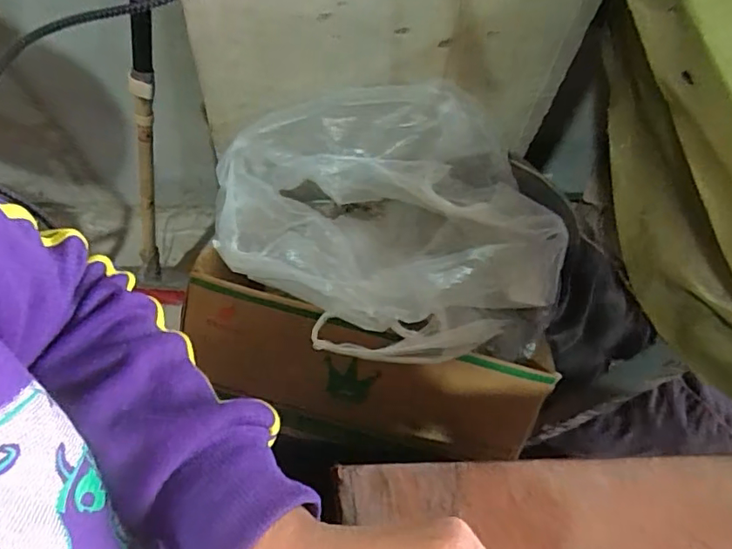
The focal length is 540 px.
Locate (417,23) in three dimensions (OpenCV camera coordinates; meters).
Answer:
(0.059, -0.287, 0.620)

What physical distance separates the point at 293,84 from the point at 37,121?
628 millimetres

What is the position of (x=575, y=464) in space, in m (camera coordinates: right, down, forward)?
(0.124, 0.113, 0.323)

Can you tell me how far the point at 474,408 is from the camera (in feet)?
2.03

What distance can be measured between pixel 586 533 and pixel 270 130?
54.7 cm

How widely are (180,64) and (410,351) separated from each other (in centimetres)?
61.7

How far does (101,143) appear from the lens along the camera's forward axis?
1.01 meters

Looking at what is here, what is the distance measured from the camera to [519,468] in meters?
0.32

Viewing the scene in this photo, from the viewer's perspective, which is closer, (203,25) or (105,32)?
(203,25)

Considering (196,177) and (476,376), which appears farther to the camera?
(196,177)

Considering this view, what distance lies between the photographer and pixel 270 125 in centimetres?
67.2

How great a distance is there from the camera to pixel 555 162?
1.26 m

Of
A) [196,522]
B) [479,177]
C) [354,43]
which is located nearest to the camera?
[196,522]

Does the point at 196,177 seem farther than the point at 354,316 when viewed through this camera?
Yes

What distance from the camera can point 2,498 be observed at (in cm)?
18.4

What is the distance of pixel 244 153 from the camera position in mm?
678

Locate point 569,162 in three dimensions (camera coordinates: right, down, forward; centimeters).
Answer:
(46.4, -25.6, 124.5)

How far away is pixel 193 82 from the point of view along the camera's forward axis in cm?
89.6

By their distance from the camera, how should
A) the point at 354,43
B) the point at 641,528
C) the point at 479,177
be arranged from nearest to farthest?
1. the point at 641,528
2. the point at 354,43
3. the point at 479,177

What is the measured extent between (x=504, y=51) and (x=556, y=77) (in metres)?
0.10

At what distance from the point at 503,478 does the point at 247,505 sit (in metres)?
0.16

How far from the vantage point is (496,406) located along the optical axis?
61.2cm

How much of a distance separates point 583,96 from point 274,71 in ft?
2.58
